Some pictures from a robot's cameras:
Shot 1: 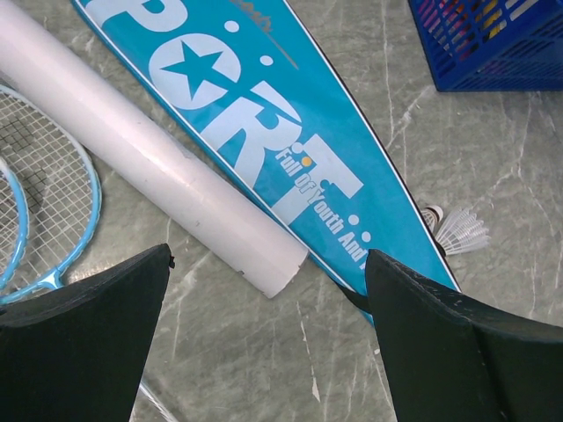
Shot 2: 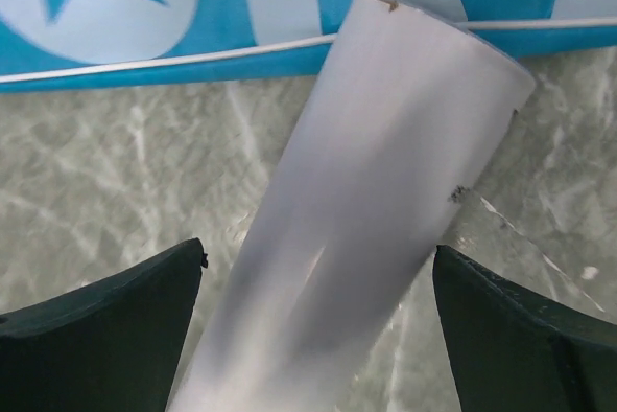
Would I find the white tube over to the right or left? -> right
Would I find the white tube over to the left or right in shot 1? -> left
